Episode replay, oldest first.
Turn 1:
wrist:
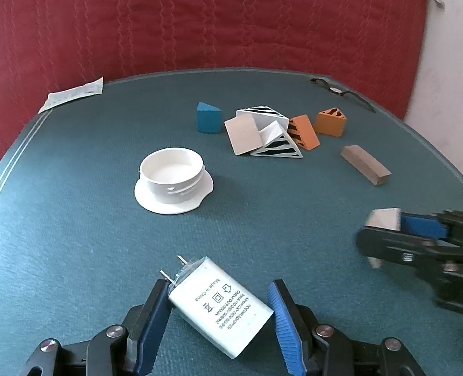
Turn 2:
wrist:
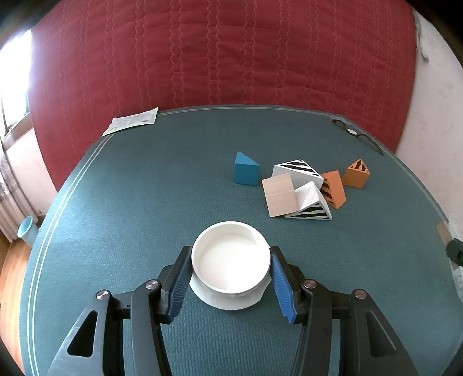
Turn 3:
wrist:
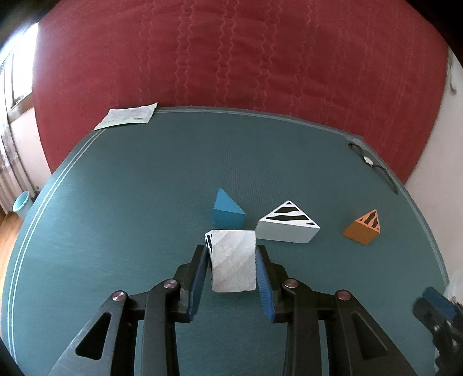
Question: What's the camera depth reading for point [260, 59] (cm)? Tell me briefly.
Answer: The camera's distance to point [260, 59] comes out to 31.6 centimetres.

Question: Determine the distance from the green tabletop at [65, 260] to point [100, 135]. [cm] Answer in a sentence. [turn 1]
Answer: A straight line from the green tabletop at [65, 260] to point [100, 135] would be 18.3 centimetres long.

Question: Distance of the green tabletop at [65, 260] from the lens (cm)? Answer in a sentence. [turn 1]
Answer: The distance between the lens and the green tabletop at [65, 260] is 13.1 centimetres.

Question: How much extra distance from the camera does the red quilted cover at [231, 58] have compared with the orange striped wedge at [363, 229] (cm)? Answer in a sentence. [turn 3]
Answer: The difference in camera distance, the red quilted cover at [231, 58] minus the orange striped wedge at [363, 229], is 15.4 centimetres.

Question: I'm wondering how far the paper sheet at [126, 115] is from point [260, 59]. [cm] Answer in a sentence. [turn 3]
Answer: As the crow flies, point [260, 59] to the paper sheet at [126, 115] is 33.9 centimetres.

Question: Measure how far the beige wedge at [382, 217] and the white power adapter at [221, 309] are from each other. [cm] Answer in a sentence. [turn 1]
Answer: Taking depth into account, the beige wedge at [382, 217] and the white power adapter at [221, 309] are 11.2 centimetres apart.

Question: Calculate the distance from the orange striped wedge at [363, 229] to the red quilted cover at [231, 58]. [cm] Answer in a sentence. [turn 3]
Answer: The segment joining the orange striped wedge at [363, 229] and the red quilted cover at [231, 58] has a length of 42.4 centimetres.

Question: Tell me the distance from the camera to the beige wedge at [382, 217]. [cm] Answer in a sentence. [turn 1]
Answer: The camera sees the beige wedge at [382, 217] at a depth of 13.0 centimetres.

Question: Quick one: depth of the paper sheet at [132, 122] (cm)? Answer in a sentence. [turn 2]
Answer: The estimated depth of the paper sheet at [132, 122] from the camera is 35.8 centimetres.

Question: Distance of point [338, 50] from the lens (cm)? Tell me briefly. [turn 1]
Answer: The z-distance from the camera to point [338, 50] is 60.2 centimetres.

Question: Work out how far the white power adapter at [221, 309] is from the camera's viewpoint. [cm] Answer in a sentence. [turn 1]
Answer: Judging by eye, the white power adapter at [221, 309] is 9.4 centimetres from the camera.

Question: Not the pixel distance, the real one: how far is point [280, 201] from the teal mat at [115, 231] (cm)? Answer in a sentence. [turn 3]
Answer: Taking depth into account, point [280, 201] and the teal mat at [115, 231] are 18.3 centimetres apart.

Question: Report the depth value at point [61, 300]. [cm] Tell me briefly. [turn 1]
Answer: From the lens, point [61, 300] is about 10.9 centimetres away.

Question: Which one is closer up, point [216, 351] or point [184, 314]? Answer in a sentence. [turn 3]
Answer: Measured from the camera, the closer of point [216, 351] and point [184, 314] is point [184, 314].

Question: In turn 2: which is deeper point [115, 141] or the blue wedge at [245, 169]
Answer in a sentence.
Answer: For point [115, 141] versus the blue wedge at [245, 169], the deeper object is point [115, 141].

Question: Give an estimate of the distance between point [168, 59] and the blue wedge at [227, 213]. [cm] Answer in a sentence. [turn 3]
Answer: distance from point [168, 59] to the blue wedge at [227, 213] is roughly 40.4 centimetres

